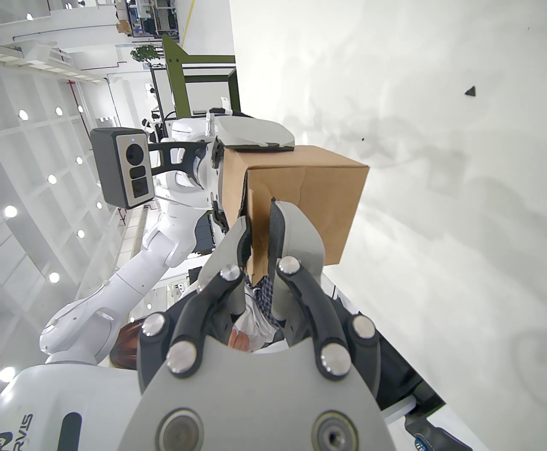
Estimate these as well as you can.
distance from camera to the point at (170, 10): 3.80 m
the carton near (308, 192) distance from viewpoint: 0.12 m
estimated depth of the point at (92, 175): 5.20 m
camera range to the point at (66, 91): 4.70 m
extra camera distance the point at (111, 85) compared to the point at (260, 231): 4.85 m
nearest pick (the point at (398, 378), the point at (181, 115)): The point at (398, 378)
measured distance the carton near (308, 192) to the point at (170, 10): 5.90 m
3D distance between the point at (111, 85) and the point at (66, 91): 1.15 m
